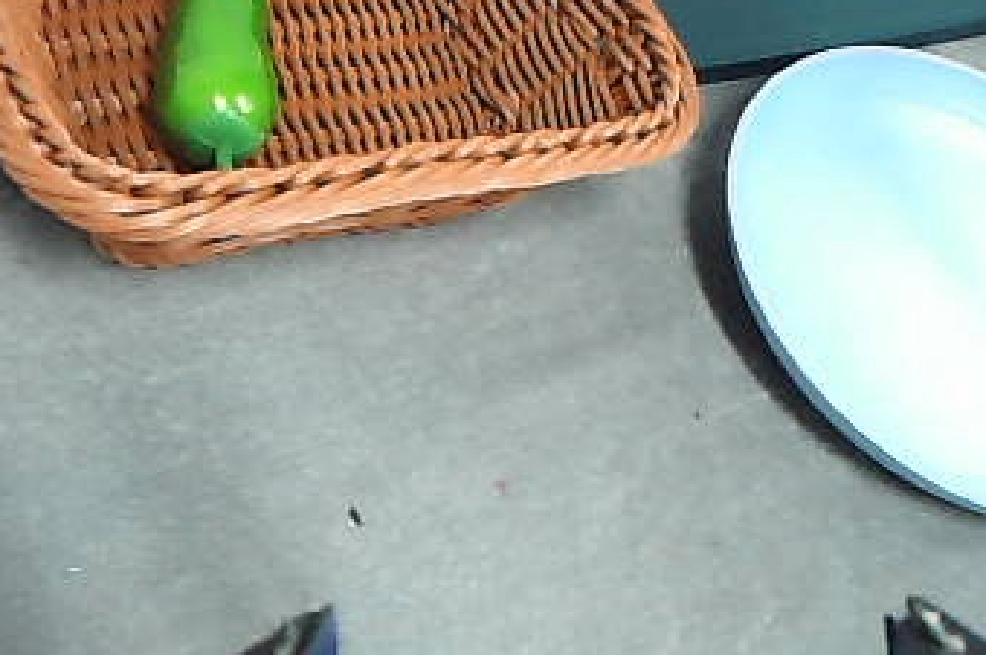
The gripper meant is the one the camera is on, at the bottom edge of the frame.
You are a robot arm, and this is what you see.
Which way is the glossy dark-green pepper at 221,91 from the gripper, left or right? Pretty sure it's left.
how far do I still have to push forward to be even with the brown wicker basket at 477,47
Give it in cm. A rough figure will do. Around 33 centimeters to go.
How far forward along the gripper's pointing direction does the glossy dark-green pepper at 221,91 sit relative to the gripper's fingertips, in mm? Something like 233 millimeters.
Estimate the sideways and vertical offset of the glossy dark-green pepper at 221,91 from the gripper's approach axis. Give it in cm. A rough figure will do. You'd move 10 centimeters left and 2 centimeters up.
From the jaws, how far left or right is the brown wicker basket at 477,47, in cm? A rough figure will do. Roughly 5 centimeters left.
